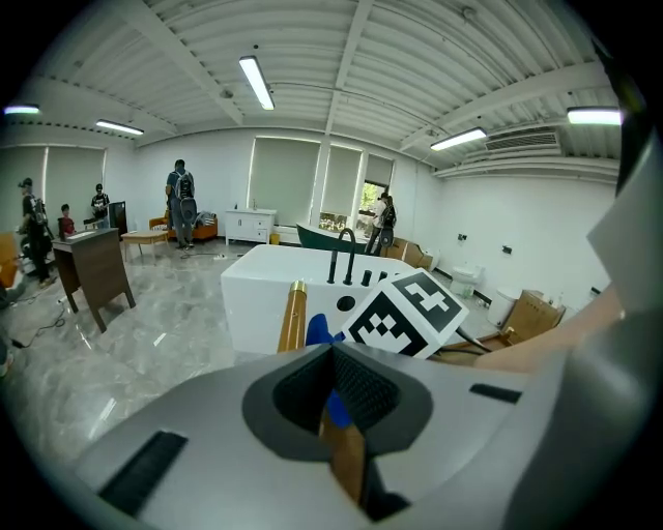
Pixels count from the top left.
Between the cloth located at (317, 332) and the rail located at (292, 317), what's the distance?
~0.08 metres
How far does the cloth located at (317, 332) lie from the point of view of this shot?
~0.24 metres
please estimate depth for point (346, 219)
~3.83 metres
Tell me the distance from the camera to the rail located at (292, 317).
~0.18 metres
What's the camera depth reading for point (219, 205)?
~2.99 metres
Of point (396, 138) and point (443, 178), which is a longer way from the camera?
point (443, 178)
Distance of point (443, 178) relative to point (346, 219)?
~2.94 metres
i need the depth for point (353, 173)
~3.38 metres
